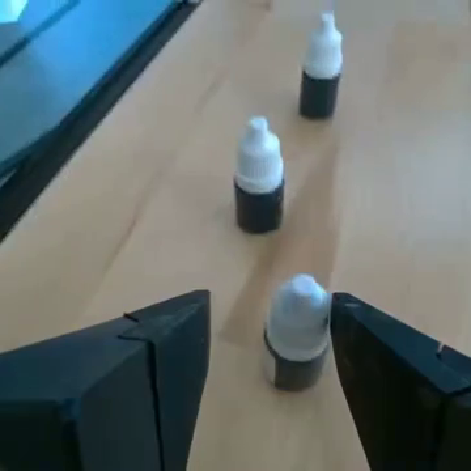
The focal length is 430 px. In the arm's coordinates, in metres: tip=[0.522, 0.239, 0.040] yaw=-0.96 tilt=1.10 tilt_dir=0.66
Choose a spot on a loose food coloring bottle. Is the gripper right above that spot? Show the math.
Loose food coloring bottle: at (297, 332)
Where the gripper would land: (278, 317)
Offset right in the image ≈ 0.005 m
Offset up in the image ≈ -0.003 m
Image right, in the arm's axes = (cos(yaw), sin(yaw)) = (cos(-0.96), sin(-0.96)) = (0.574, -0.819)
Image up, in the arm's axes = (-sin(yaw), cos(yaw)) = (0.819, 0.574)
Move = offset right * image right + offset up * image up = 0.005 * (0.574, -0.819) + (-0.003) * (0.819, 0.574) = (0.000, -0.006) m
Target = tip + move = (0.522, 0.239) + (0.000, -0.006) = (0.522, 0.233) m
Distance to move = sqrt(0.000^2 + (-0.006)^2) = 0.006 m
Lined up (within 0.02 m)? 0.006 < 0.02, so yes
